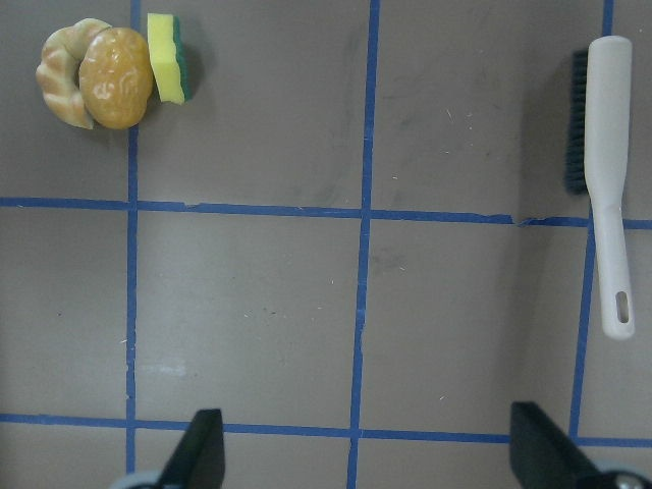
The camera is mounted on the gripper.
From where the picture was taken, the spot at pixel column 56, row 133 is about 49.1 cm away.
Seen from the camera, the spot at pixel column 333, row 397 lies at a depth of 50.9 cm.
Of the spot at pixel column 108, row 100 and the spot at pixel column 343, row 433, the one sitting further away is the spot at pixel column 343, row 433.
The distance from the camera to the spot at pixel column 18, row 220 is 49.7 cm.
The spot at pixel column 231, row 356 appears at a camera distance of 50.7 cm.
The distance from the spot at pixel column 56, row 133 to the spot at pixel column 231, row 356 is 29.6 cm.
